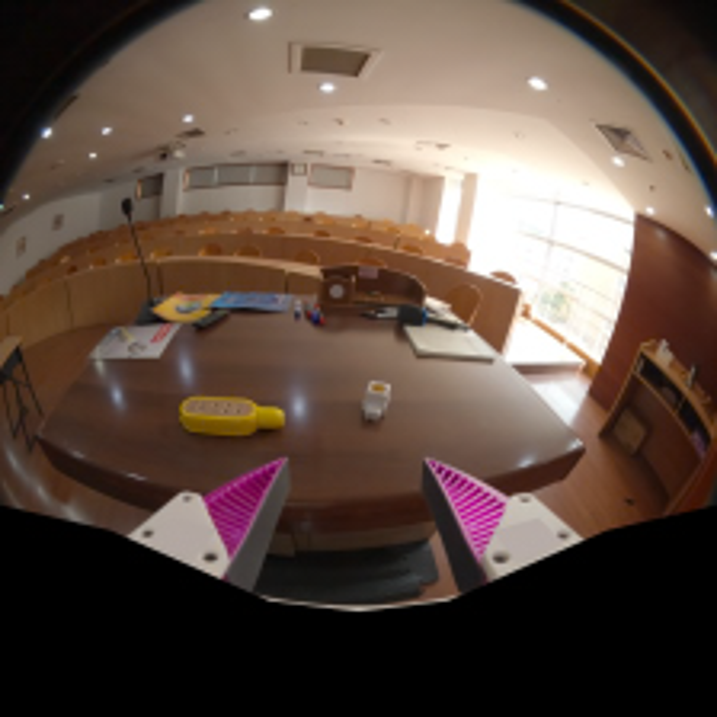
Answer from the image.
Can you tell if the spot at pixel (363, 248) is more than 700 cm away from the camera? No.
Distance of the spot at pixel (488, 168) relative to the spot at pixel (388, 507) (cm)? Best guess: 525.5 cm.
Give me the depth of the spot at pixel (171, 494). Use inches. The camera is 11.6 in from the spot at pixel (171, 494).
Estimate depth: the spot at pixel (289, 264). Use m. Roughly 2.512 m from the viewpoint.
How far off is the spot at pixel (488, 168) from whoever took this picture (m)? Around 3.615 m.
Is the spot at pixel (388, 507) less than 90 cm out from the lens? Yes.
